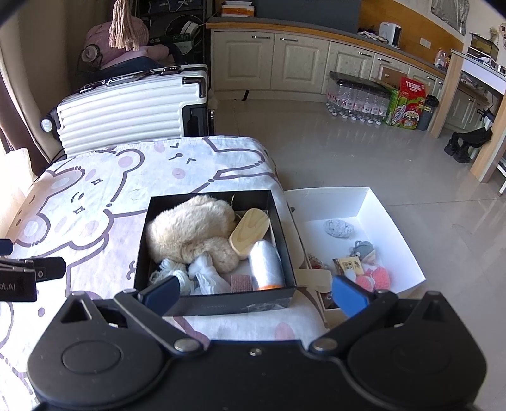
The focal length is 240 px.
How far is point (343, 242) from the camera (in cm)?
61.1
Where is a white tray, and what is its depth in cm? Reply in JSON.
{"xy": [377, 232], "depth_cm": 58.5}
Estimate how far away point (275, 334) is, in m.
0.293
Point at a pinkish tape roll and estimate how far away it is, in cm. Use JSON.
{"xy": [240, 283], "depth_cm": 30.0}
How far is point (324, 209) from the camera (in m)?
0.647
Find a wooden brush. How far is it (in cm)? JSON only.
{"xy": [250, 234], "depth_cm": 36.9}
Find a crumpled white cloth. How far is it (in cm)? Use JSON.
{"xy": [206, 272], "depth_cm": 31.2}
